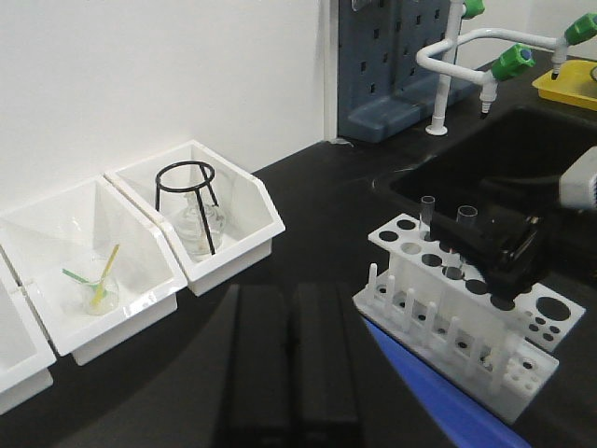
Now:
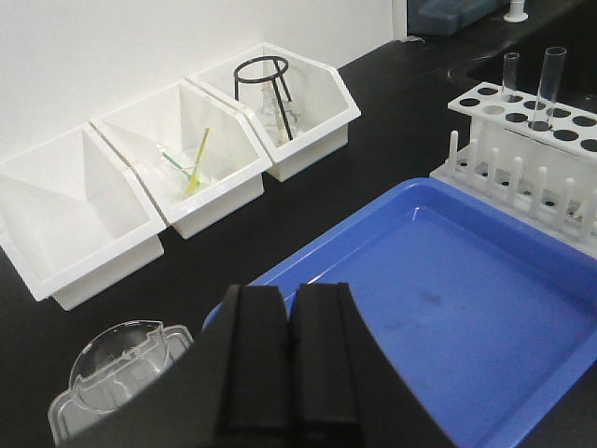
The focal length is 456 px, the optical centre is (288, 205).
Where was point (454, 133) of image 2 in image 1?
[373, 265]
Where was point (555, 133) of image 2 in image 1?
[467, 282]
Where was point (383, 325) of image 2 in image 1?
out of view
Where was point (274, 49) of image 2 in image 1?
[203, 151]
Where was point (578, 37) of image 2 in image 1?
[492, 151]
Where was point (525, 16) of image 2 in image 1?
[445, 130]
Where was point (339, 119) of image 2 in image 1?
[262, 233]
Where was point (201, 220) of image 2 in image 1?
[102, 344]
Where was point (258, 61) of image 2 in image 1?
[184, 164]
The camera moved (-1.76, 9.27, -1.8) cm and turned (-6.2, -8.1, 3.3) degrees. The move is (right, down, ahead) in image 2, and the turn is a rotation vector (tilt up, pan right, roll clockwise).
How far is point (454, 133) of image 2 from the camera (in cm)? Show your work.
Same point in image 1: (373, 265)
Lens distortion: small
Corrected for the turn = (373, 265) rotated by (6.2, 8.1, -3.3) degrees = (443, 210)
Shift in y = 210 − 133 = 77 px
Pixels from centre = 210 − 205 = 5 px
Depth = (focal length × move down − pixels from centre × move ahead) ÷ shift = (456 × 9.27 − 5 × (-1.8)) ÷ 77 = (4227.12 − (-9)) ÷ 77 = 4236.12 ÷ 77 = 55.0 cm
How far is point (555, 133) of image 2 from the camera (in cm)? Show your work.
Same point in image 1: (467, 282)
Lens distortion: small
Corrected for the turn = (467, 282) rotated by (6.2, 8.1, -3.3) degrees = (547, 223)
Shift in y = 223 − 133 = 90 px
Pixels from centre = 223 − 205 = 18 px
Depth = (focal length × move down − pixels from centre × move ahead) ÷ shift = (456 × 9.27 − 18 × (-1.8)) ÷ 90 = (4227.12 − (-32.4)) ÷ 90 = 4259.52 ÷ 90 = 47.3 cm
